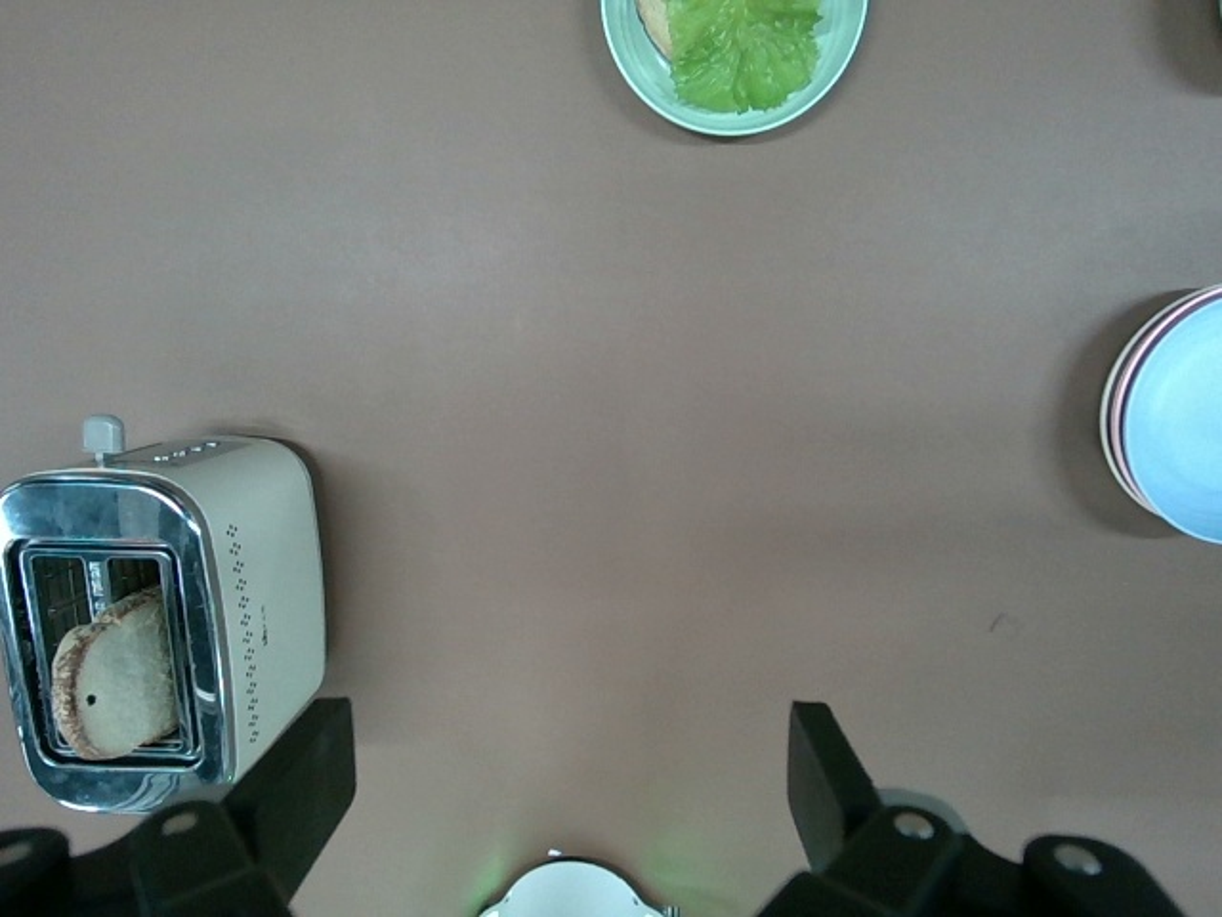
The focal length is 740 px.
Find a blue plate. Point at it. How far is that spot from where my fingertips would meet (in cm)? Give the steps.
Where the fingertips would meet: at (570, 746), depth ≈ 16.4 cm
Blue plate: at (1173, 409), depth ≈ 59.0 cm
Ahead = object depth - fingertip depth = 59.0 - 16.4 = 42.6 cm
Right of the fingertips ≈ 45.8 cm
Down from the fingertips ≈ -10.8 cm
Total distance = sqrt(ahead^2 + right^2 + down^2) = sqrt(42.6^2 + 45.8^2 + (-10.8)^2) = 63.5 cm
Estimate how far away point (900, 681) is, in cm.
66.7
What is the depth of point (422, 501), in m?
0.650
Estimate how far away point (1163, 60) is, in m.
0.564
